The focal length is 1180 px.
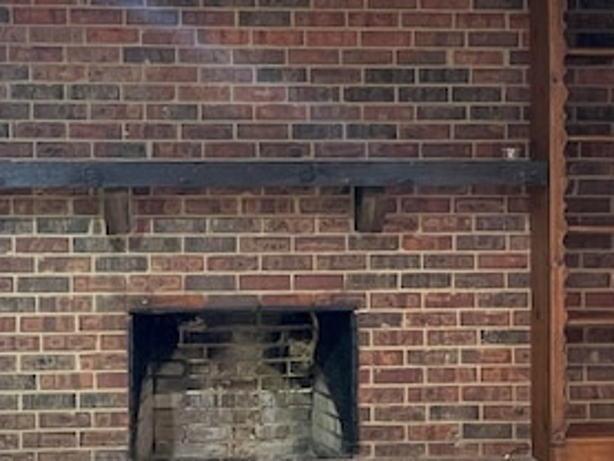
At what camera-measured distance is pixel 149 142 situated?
15.7ft

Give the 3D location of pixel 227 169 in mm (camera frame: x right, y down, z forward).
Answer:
(-309, -236, 4538)

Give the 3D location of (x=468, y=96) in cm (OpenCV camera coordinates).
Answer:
(67, -56, 491)

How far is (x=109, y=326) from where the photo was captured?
4.76 metres

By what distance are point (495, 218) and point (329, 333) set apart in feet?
2.79

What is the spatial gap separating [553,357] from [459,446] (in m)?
0.55

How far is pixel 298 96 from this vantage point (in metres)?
4.84

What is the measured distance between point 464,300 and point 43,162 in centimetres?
181

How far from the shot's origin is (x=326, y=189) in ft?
15.7

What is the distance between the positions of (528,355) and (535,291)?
10.9 inches

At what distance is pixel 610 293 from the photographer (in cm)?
496

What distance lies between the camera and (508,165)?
4.66 metres

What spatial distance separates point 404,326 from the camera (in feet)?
16.0

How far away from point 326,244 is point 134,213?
80 centimetres

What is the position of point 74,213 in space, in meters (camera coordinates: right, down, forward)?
(-0.94, -0.07, 4.75)

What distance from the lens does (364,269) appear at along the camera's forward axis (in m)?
4.86

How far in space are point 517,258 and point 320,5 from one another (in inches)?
52.5

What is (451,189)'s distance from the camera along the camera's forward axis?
487 centimetres
